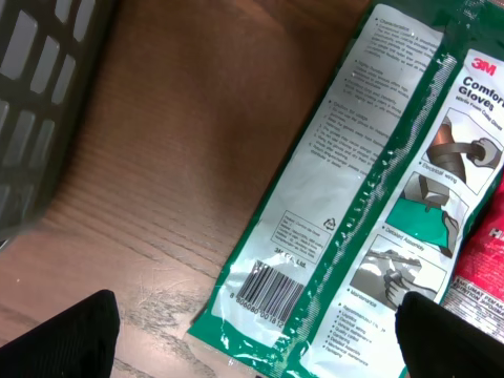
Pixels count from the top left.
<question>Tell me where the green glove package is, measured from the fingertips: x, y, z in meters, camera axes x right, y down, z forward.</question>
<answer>0.131, -0.114, 0.130</answer>
